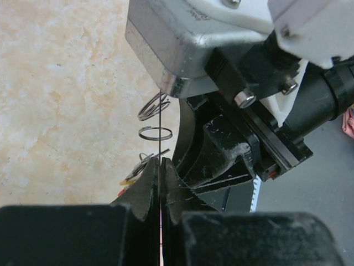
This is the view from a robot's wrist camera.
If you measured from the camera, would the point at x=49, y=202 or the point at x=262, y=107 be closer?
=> That's the point at x=262, y=107.
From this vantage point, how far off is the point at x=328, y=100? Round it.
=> The camera is 14 cm from the point at x=328, y=100.
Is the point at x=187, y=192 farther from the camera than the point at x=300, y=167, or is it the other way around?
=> The point at x=300, y=167 is more distant.
